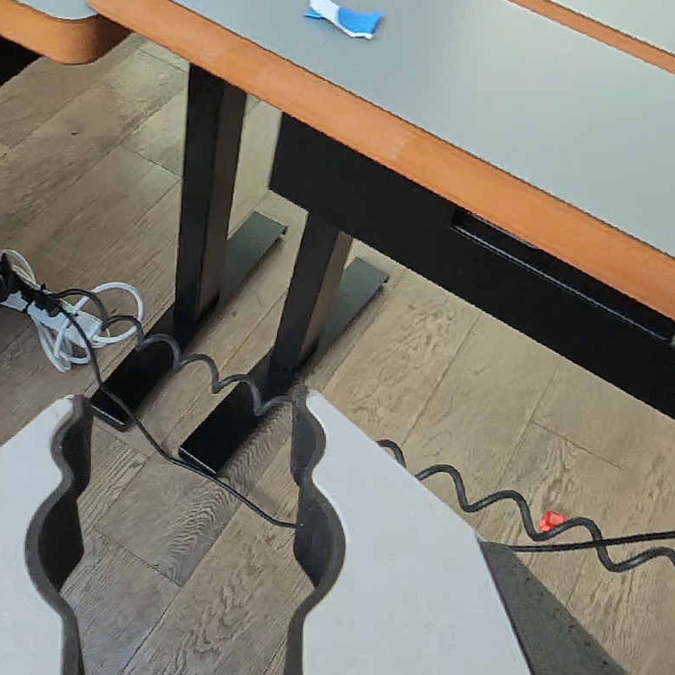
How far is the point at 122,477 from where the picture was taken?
40.9 inches
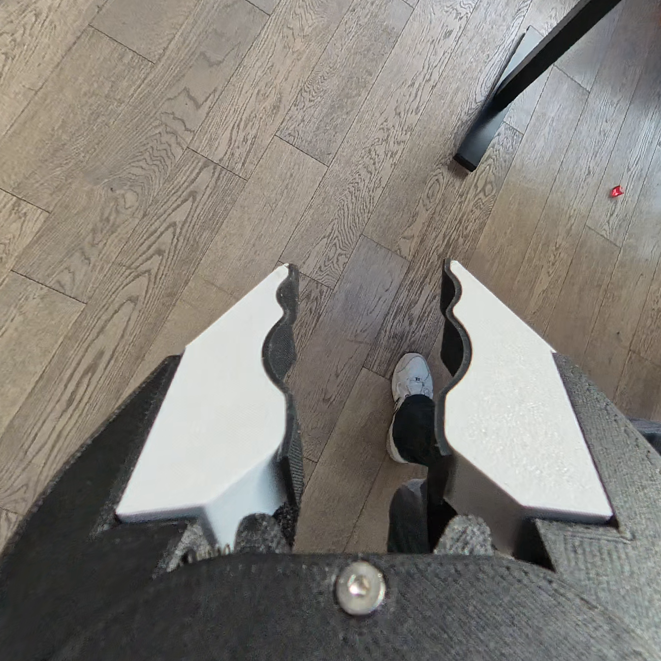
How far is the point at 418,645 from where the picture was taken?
1.9 inches
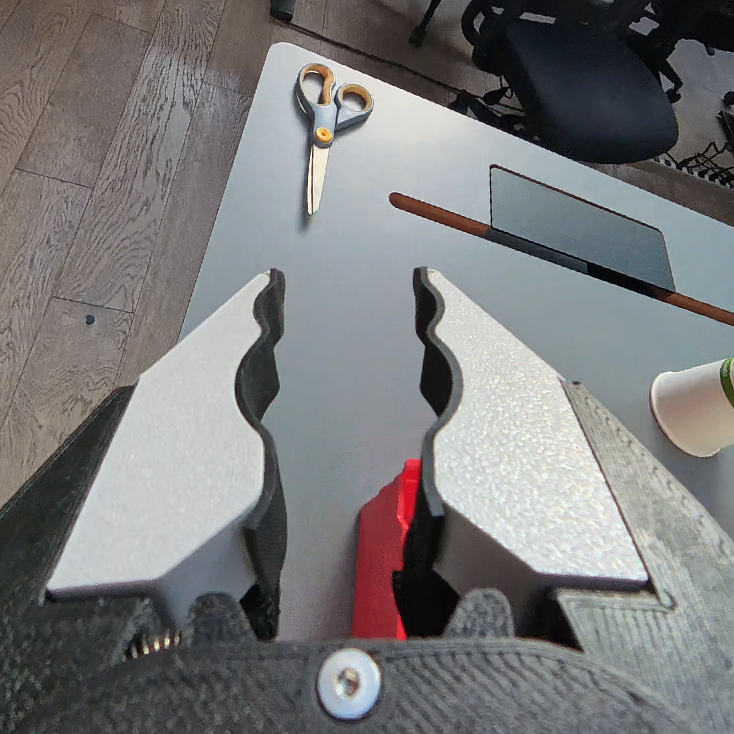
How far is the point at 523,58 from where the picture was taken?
46.6 inches
